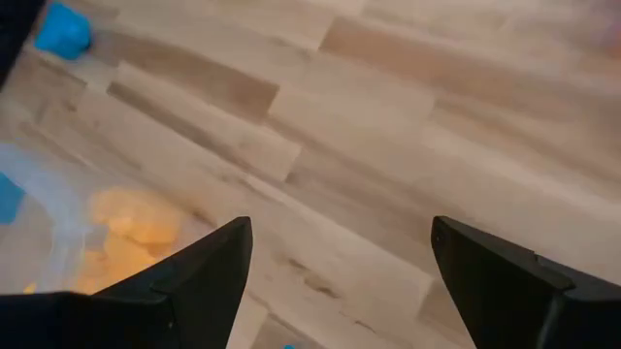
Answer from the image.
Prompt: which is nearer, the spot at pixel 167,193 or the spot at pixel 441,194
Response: spot at pixel 441,194

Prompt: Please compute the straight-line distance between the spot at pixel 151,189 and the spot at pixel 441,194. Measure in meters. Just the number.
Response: 0.287

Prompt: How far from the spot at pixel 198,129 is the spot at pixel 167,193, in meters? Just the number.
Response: 0.074

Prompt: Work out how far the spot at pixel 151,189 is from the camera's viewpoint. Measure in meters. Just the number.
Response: 0.336

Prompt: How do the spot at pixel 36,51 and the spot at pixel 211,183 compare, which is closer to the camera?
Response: spot at pixel 211,183

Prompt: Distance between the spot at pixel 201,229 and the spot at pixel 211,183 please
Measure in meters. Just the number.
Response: 0.045

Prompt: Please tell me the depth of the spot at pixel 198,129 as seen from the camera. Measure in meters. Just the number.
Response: 0.328

